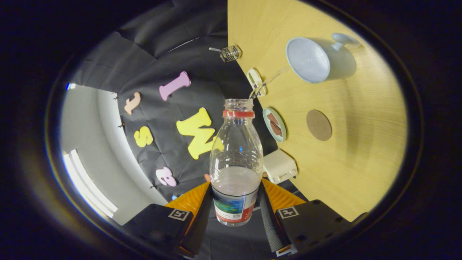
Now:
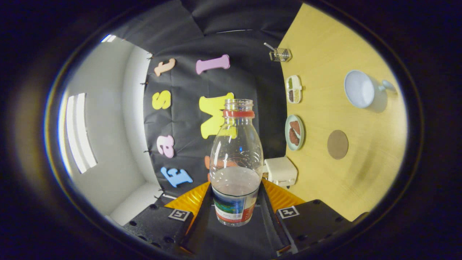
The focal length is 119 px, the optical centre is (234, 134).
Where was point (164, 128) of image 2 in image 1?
[156, 161]
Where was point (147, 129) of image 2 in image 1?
[143, 167]
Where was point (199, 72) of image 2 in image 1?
[165, 97]
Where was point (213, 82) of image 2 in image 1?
[182, 104]
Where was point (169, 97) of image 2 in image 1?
[149, 132]
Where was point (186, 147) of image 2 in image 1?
[184, 172]
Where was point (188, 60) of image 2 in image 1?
[151, 89]
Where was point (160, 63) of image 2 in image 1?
[127, 100]
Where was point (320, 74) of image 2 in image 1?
[278, 66]
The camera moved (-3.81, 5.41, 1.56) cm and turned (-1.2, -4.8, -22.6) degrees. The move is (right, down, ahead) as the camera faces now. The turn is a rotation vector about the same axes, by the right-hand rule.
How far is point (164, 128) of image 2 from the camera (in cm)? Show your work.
In image 1: (156, 161)
Lens distortion: too large to triangulate
Depth by eye: about 100.7 cm
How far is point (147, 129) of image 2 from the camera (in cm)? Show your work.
In image 1: (143, 167)
Lens distortion: too large to triangulate
Depth by eye: about 103.9 cm
